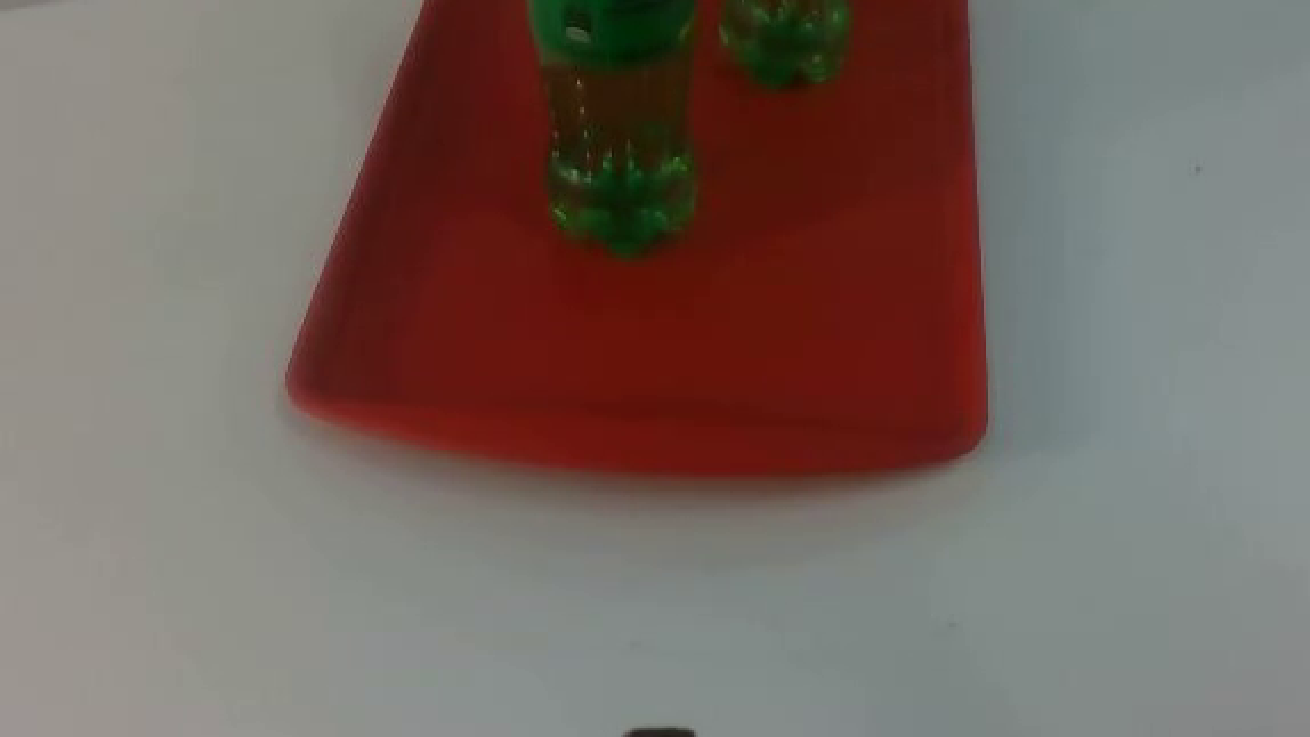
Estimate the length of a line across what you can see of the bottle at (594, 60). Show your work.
Actual size ≈ 5.4 cm
Edge pixels: (539, 60), (690, 60)
Size in pixels = 690 - 539 = 151 px
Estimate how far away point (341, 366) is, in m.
0.514
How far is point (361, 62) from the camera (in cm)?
65.2
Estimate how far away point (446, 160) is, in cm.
60.1
